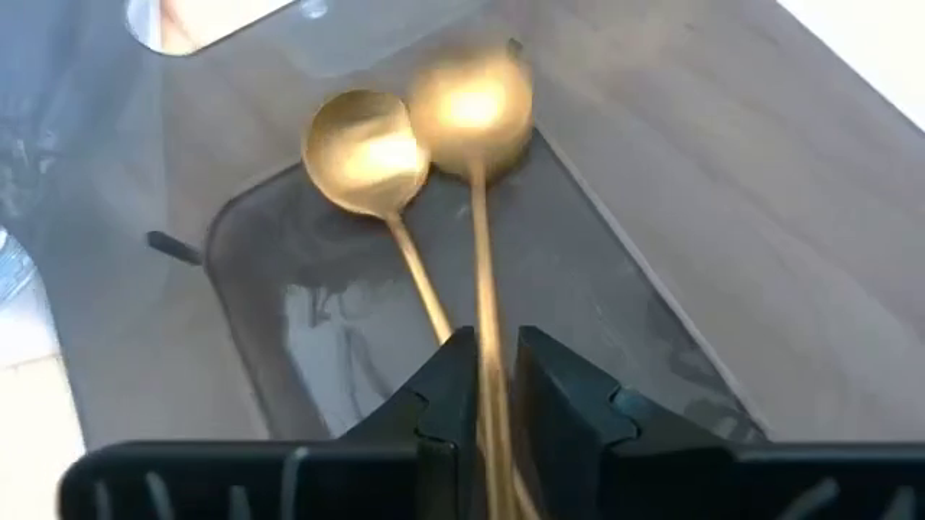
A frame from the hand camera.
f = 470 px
Is the dark bin @ <635, 275> rightward of where the gripper currently is? Return JSON. -> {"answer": true}
is it lined up with the gold spoon @ <473, 107> within 3 cm or not
Return JSON. -> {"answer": false}
how much further does the gripper need to advance to be level with the dark bin @ <635, 275>
Use centimetres. No need to be exact. Return JSON. -> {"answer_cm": 4}
